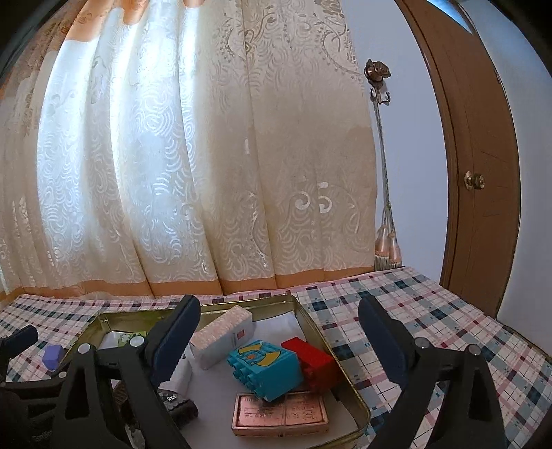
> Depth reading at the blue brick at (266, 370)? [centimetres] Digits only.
13.9
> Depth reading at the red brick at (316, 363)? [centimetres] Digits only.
14.8
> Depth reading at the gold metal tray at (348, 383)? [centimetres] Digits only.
12.3
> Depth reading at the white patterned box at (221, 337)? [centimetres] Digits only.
20.0
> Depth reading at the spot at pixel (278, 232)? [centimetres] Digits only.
35.5
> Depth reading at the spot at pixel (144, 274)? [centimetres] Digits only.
35.1
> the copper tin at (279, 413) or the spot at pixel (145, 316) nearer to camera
copper tin at (279, 413)
